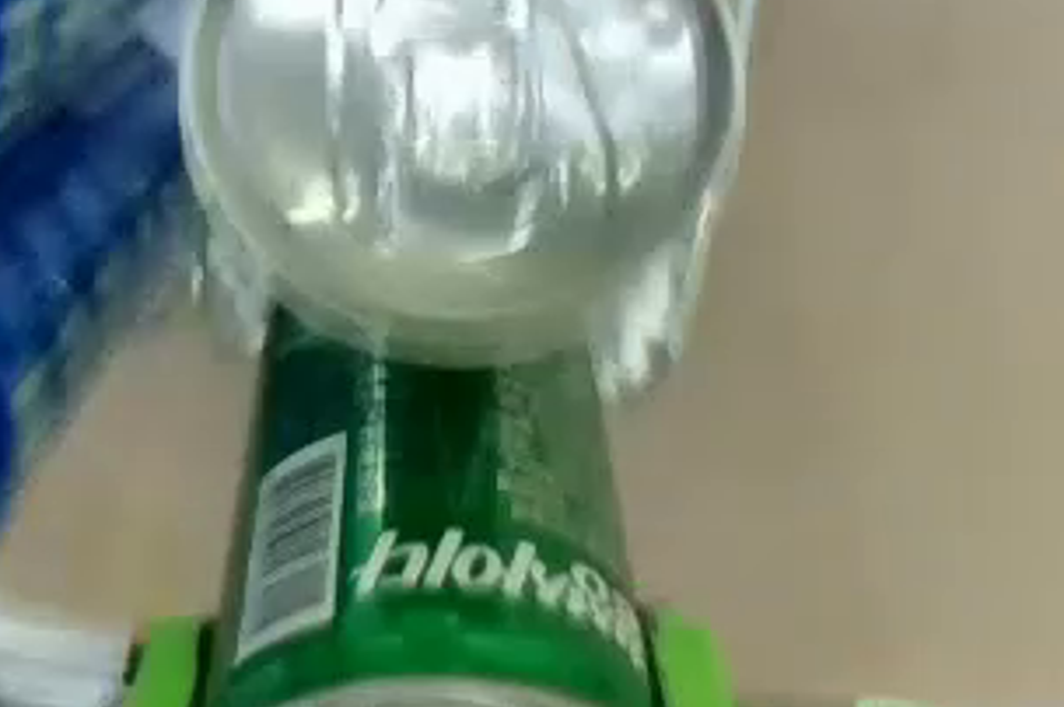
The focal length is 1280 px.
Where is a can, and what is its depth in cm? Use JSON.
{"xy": [432, 673], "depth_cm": 11.0}
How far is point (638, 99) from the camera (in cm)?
17.4
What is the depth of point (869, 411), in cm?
29.2
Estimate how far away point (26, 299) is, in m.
0.163
